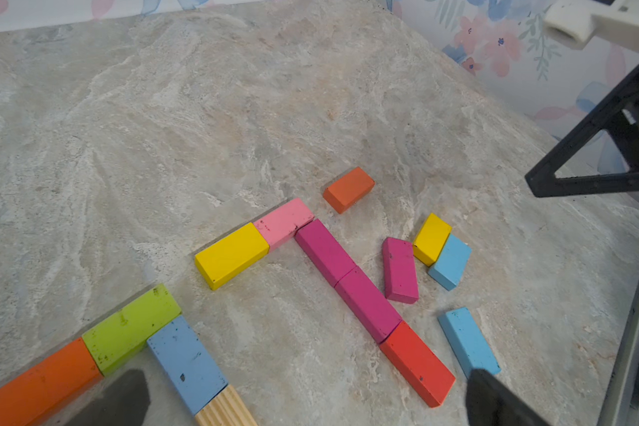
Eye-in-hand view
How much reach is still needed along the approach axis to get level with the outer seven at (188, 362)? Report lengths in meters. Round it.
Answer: 0.10
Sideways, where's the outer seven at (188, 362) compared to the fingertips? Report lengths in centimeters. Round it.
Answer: left by 9
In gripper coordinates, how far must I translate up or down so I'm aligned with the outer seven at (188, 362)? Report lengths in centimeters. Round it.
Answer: down by 12
